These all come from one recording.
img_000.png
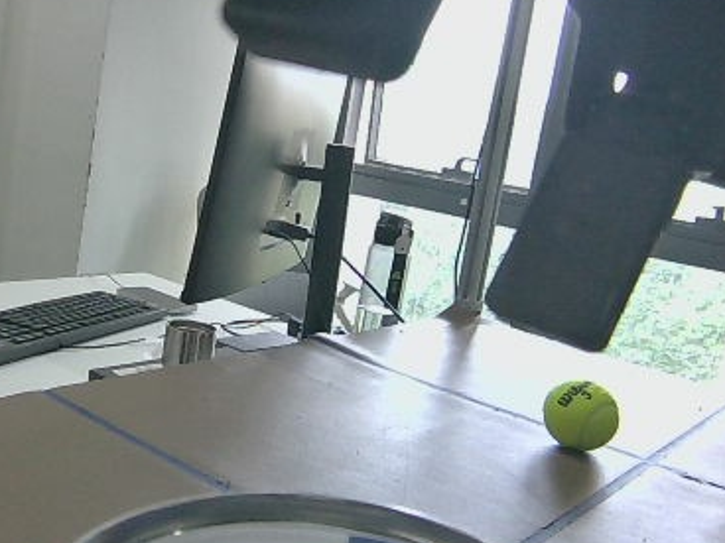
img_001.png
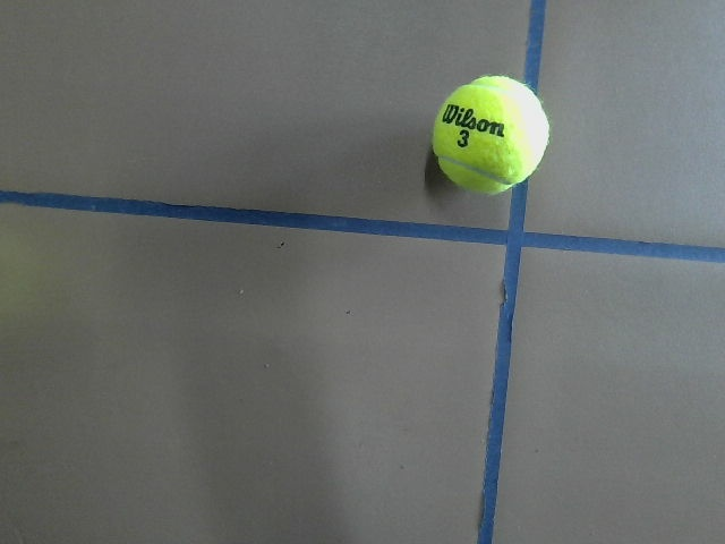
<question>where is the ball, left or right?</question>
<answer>right</answer>
